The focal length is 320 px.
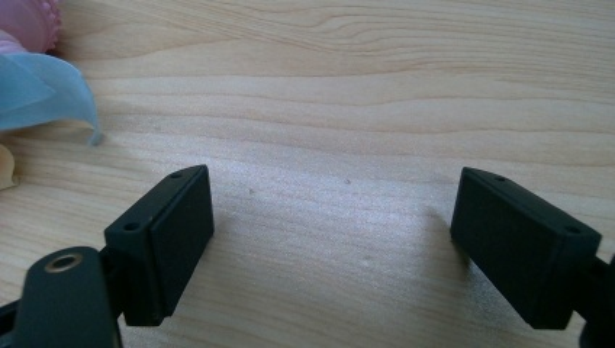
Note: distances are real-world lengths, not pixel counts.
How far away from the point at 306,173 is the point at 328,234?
0.90 inches

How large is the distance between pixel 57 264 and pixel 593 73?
7.56 inches

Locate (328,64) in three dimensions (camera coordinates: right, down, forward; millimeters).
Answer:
(9, -47, 135)

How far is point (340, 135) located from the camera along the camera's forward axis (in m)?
0.118

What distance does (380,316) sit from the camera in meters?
0.089

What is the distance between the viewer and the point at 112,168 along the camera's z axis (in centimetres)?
11.2

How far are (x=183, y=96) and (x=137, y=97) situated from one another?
1.9 cm

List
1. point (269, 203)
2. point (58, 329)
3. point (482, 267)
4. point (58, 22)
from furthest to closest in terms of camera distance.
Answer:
point (58, 22) > point (269, 203) > point (482, 267) > point (58, 329)

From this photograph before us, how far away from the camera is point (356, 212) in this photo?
0.104m

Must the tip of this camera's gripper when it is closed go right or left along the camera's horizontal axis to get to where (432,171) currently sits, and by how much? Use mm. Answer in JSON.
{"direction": "right", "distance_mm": 35}

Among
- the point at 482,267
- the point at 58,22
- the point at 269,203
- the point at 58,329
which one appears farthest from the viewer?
the point at 58,22

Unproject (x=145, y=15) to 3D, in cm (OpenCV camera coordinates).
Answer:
(-7.7, -7.6, 15.0)

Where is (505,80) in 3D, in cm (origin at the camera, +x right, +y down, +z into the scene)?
(8.3, -3.9, 13.1)

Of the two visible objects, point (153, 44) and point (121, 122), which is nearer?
point (121, 122)

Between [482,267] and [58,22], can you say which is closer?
[482,267]

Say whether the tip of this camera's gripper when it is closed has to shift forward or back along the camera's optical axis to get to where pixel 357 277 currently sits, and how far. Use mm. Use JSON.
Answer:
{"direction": "back", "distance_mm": 18}

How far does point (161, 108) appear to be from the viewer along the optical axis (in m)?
0.124

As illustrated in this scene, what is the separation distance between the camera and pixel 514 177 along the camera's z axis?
0.109 metres

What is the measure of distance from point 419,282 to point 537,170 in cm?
6.1

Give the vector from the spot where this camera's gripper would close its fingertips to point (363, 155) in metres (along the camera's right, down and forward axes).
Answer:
(0.011, -0.013, 0.001)

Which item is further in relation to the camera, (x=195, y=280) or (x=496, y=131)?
(x=496, y=131)

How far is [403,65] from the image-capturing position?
5.28 inches

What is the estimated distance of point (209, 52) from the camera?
0.138 meters

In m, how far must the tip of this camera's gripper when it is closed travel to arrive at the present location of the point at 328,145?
0.017

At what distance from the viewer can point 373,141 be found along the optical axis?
4.59 inches

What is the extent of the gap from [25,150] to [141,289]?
0.320 feet

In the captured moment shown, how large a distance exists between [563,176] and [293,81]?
105 millimetres
